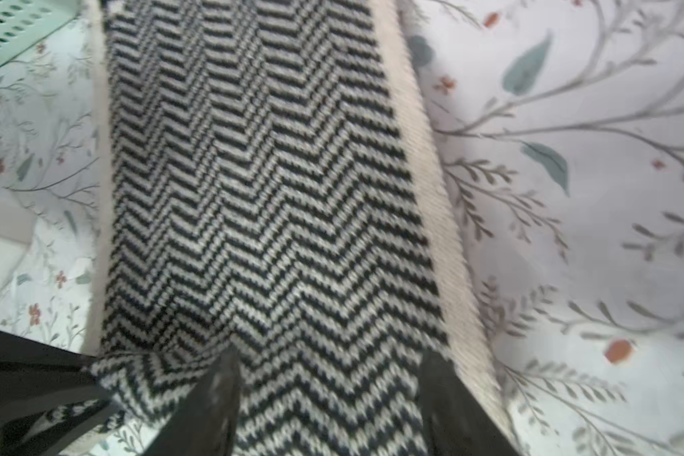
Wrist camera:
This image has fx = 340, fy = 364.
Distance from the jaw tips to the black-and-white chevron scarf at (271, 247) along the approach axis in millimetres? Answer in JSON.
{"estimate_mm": 96}
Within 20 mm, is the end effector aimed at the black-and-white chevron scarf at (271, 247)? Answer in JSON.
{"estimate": false}
